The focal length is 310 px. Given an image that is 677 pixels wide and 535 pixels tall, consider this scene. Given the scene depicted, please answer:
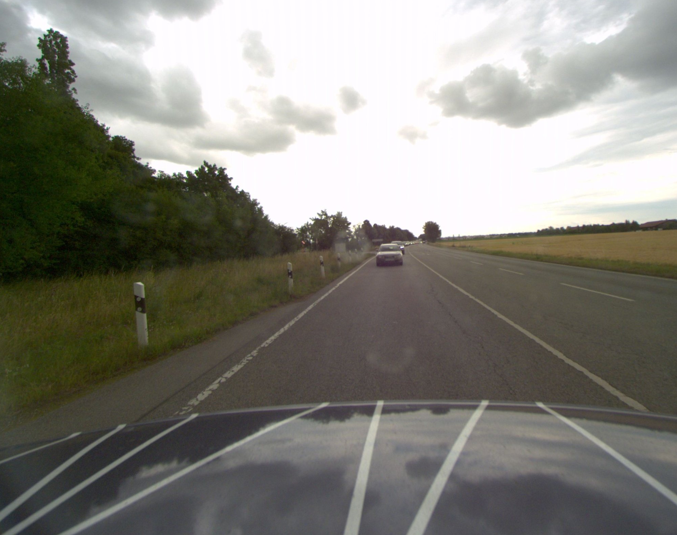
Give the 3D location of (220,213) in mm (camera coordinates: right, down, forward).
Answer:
(-9306, -4485, 26685)

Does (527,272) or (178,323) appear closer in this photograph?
(178,323)

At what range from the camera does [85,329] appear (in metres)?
7.01

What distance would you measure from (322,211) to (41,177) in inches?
2295

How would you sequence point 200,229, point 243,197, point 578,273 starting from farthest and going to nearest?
point 243,197, point 200,229, point 578,273

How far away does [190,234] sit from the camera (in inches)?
818

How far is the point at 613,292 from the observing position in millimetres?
8031

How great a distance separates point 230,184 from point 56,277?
85.2ft

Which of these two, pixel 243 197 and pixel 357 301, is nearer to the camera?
pixel 357 301

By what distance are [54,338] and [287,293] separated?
4862 mm

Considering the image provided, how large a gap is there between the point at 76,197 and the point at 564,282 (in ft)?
56.1

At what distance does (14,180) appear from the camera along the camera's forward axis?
1221 cm

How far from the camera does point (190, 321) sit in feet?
26.7

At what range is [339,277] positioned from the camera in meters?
14.8

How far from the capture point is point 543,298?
7768 mm

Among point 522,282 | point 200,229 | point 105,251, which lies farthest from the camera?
point 200,229

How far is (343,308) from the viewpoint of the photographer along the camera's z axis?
319 inches

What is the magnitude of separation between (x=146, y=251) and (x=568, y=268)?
2269cm

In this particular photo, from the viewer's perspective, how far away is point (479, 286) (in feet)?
33.8

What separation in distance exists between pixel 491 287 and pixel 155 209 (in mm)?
18765

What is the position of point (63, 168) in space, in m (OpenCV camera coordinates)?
(-9.75, -3.64, 12.52)

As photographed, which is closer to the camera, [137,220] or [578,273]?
[578,273]

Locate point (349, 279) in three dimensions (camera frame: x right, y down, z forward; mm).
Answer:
(628, 540, 14432)
